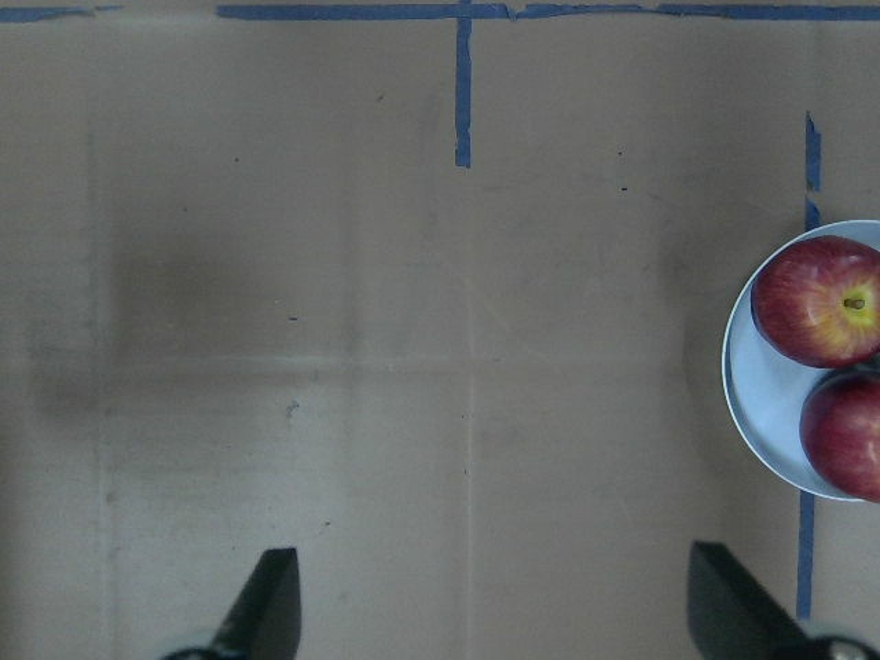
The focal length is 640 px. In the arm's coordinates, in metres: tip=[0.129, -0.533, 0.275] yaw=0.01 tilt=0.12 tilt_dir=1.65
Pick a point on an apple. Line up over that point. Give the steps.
Apple: pixel (817, 289)
Going straight down, the gripper lands at: (466, 427)
Offset right in the image ≈ 0.197 m
Offset up in the image ≈ 0.084 m
Image right, in the arm's axes = (cos(yaw), sin(yaw)) = (cos(0.01), sin(0.01)) = (1.000, 0.010)
Image up, in the arm's axes = (-sin(yaw), cos(yaw)) = (-0.010, 1.000)
Move = offset right × image right + offset up × image up = 0.197 × (1.000, 0.010) + 0.084 × (-0.010, 1.000) = (0.196, 0.086) m
New position = tip + move = (0.129, -0.533) + (0.196, 0.086) = (0.325, -0.447) m
Length of the move = √(0.196² + 0.086²) = 0.214 m
Lined up already (within 0.02 m)? 0.214 ≥ 0.02, so no
